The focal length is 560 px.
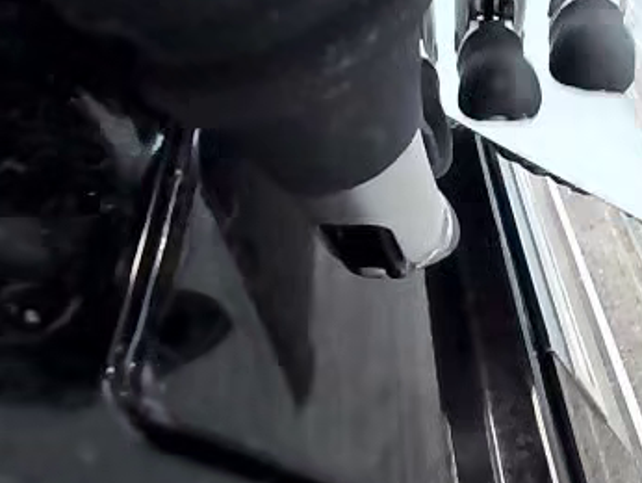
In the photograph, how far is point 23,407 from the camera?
75mm

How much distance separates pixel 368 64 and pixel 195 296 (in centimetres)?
5.2

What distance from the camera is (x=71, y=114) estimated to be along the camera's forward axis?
0.309ft

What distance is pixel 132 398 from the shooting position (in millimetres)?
85

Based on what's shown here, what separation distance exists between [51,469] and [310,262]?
57 millimetres

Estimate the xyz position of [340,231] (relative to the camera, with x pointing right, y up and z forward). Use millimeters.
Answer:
(3, 2, 84)

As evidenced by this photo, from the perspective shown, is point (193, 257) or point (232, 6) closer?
point (232, 6)

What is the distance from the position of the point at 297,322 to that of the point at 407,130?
5.1 centimetres

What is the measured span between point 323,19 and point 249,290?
0.060m

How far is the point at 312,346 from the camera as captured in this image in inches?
4.48

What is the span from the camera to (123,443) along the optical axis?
0.082 m

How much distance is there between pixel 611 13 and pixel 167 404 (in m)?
0.142

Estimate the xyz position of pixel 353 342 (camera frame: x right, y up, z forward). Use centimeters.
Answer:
(0.8, -2.2, 12.5)

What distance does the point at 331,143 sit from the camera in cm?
6.9

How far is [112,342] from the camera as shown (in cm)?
8.5

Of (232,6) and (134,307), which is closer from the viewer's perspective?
(232,6)

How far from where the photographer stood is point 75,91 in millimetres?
95

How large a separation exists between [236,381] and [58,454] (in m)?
0.029

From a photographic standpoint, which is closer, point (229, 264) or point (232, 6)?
point (232, 6)

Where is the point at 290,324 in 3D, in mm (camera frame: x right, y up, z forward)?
(-5, -16, 110)

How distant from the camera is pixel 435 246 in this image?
0.092 m
